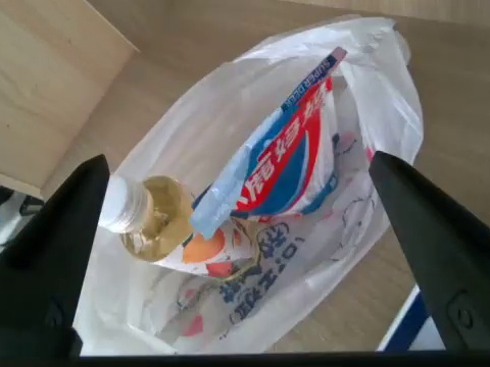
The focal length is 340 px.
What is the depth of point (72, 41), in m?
0.564
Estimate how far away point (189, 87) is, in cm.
52.7
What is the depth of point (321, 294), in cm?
26.2
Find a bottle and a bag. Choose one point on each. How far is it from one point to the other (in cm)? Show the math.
Bottle: pixel (146, 210), depth ≈ 23.8 cm
Bag: pixel (153, 310), depth ≈ 37.3 cm
Difference in the image plane ≈ 12.6 cm
Depth difference = 37.3 − 23.8 = 13.5 cm
Distance = √(difference in the image plane² + depth difference²) = √(12.6² + 13.5²) = 18.5 cm
